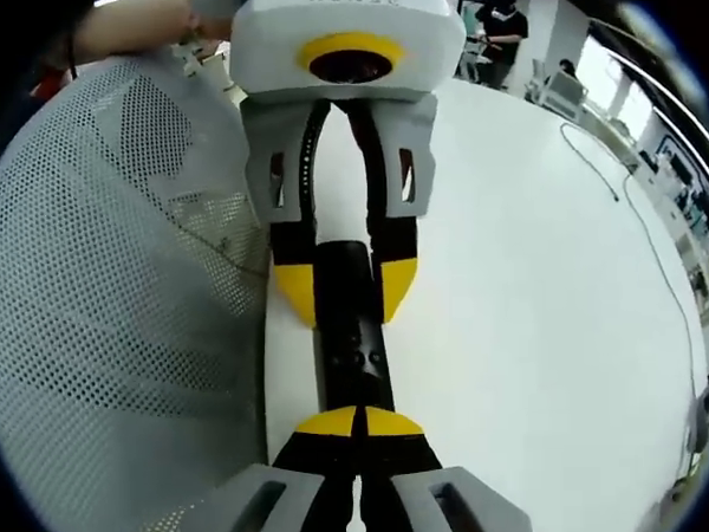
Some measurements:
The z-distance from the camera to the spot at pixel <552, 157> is 321 mm.
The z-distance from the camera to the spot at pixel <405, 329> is 159 mm.
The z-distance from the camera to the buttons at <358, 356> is 137 mm.
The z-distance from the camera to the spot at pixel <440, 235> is 202 mm.
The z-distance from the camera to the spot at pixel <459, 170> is 257 mm.
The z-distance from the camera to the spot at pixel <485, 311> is 166 mm.
